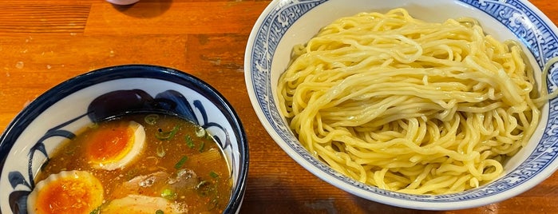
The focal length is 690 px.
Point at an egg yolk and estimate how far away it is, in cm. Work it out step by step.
Location: (110, 143)
Endpoints: (89, 156), (134, 130)
Apparent size = sqrt((134 - 89)^2 + (156 - 130)^2) = 52 px
True size ≈ 3.8 cm
Distance = focal length * true size / apparent size = 690 * 3.8 / 52 = 50.4 cm
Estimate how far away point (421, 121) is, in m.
0.563
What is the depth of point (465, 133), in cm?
56.7
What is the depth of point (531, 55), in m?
0.594
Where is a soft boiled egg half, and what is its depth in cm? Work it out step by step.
Location: (115, 145)
Endpoints: (88, 158), (144, 131)
Apparent size = sqrt((144 - 88)^2 + (158 - 131)^2) = 62 px
True size ≈ 4.6 cm
Distance = focal length * true size / apparent size = 690 * 4.6 / 62 = 51.2 cm
